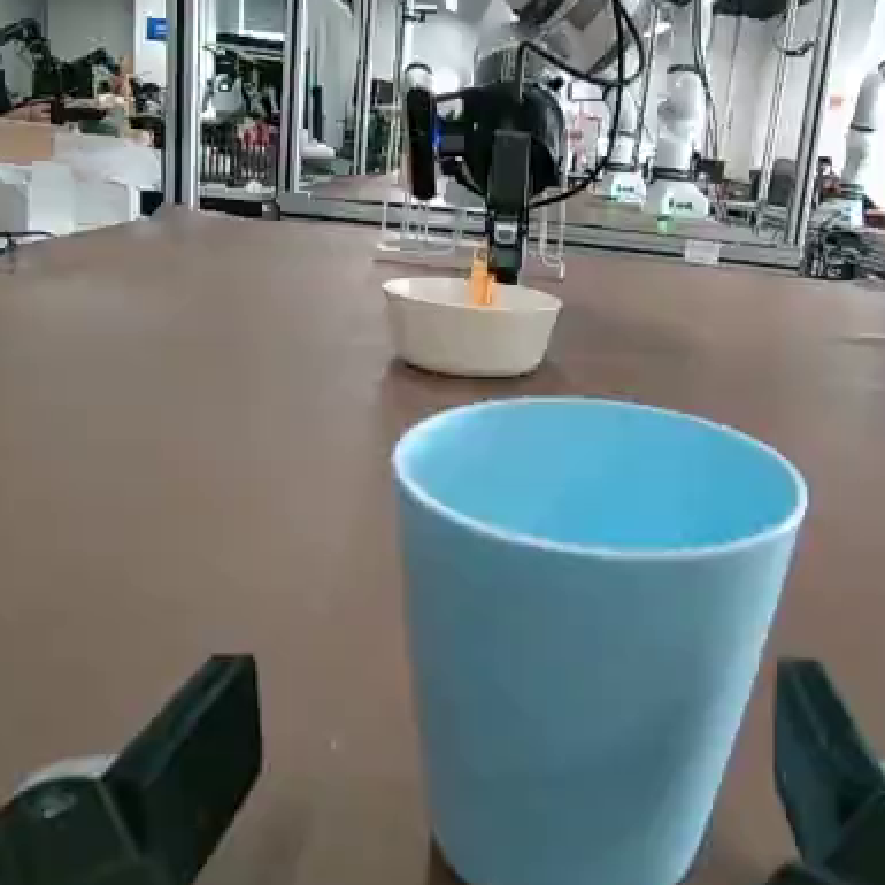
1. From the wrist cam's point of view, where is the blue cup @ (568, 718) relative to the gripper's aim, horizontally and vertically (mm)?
8 millimeters right / 5 millimeters down.
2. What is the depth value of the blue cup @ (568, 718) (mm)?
150 millimeters.
